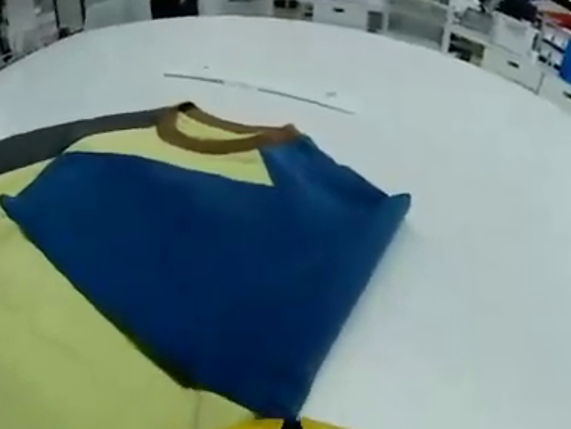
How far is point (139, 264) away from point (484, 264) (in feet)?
0.679

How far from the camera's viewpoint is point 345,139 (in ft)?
0.915

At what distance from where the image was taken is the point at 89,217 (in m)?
0.189

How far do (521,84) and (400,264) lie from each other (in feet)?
7.045

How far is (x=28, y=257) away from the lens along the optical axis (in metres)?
0.168

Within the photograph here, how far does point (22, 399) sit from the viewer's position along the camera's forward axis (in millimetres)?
101

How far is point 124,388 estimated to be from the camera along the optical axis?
0.114m

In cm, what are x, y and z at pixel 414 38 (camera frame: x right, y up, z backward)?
(81.2, 117.2, -176.4)

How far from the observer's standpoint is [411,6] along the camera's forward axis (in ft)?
5.406

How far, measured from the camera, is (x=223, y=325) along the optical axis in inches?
5.28

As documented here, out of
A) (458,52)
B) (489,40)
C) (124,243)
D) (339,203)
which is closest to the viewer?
(124,243)

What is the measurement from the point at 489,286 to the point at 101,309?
8.67 inches

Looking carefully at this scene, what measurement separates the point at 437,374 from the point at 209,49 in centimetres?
60.9

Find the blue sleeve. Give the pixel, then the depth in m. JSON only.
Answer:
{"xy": [212, 251], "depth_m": 0.169}

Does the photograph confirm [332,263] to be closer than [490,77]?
Yes

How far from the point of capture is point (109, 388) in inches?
4.46

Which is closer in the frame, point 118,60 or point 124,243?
point 124,243

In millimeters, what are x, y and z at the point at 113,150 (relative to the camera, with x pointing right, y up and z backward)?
(-149, 62, -253)
